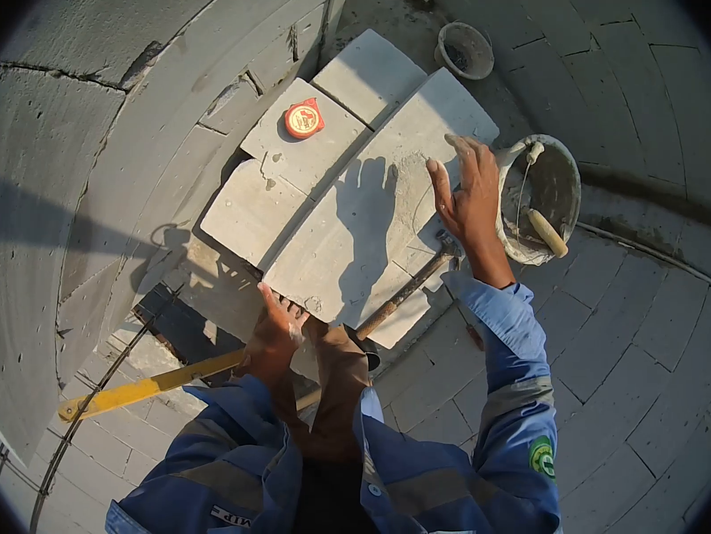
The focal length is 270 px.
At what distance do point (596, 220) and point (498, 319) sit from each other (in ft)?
3.317

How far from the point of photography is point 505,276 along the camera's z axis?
1.074 feet

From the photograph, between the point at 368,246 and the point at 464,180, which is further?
the point at 368,246

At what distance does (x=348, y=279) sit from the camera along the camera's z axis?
1.879ft

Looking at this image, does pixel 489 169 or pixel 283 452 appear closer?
pixel 283 452

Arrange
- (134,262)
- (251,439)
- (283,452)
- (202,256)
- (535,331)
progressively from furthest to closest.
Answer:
(202,256), (134,262), (251,439), (535,331), (283,452)

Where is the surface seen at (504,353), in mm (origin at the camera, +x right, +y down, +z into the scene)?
(195, 111, 305)

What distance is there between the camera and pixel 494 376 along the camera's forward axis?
12.90 inches

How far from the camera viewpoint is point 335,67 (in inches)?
18.58

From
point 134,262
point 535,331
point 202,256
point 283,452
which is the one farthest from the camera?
point 202,256

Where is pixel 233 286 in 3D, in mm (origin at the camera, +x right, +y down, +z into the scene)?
(-507, 80, 1054)

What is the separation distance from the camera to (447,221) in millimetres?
342

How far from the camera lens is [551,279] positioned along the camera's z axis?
0.883m

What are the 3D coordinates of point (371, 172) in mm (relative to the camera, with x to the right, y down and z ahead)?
(30, -180, 502)

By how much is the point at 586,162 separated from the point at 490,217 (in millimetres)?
1093

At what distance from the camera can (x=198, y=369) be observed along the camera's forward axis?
2.312 feet

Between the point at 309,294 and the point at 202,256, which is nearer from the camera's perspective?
the point at 309,294

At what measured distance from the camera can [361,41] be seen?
455 millimetres

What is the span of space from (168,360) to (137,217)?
91.9cm

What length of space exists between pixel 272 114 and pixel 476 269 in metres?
0.491

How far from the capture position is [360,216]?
0.531m

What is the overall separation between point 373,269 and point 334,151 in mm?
265

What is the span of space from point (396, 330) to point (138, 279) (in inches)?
28.29
